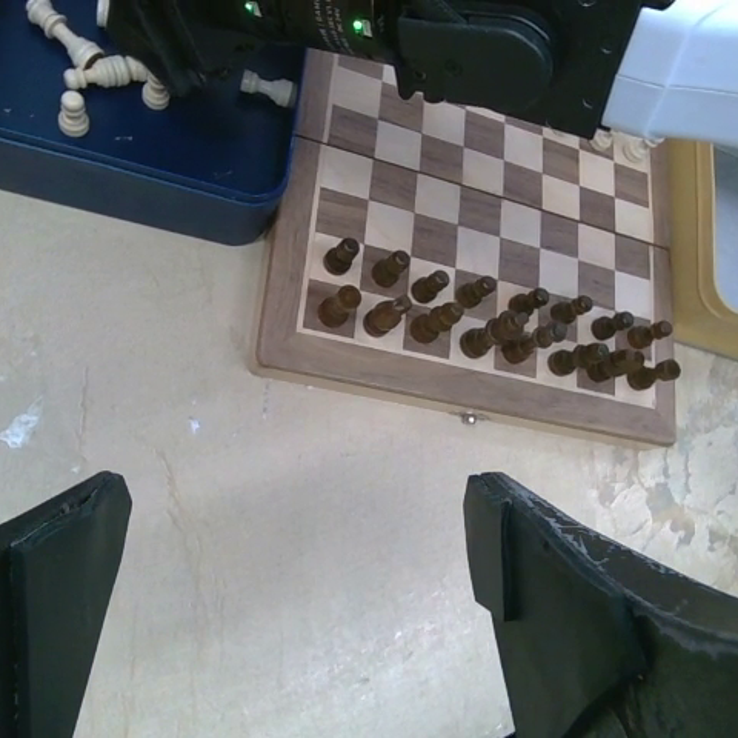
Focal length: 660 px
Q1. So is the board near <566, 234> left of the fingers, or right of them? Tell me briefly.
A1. Going by the photo, right.

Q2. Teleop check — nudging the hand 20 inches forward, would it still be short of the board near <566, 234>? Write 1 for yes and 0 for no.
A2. 0

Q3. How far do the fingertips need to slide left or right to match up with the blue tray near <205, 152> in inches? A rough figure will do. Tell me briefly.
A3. Close to 3 inches to the left.

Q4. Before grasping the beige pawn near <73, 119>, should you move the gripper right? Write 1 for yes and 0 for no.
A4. 0

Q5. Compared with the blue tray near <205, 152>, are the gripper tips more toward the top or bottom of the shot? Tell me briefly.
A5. The gripper tips are closer to the bottom edge than the blue tray near <205, 152>.

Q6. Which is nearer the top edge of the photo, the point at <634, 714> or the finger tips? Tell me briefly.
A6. The finger tips are closer to the top edge than the point at <634, 714>.

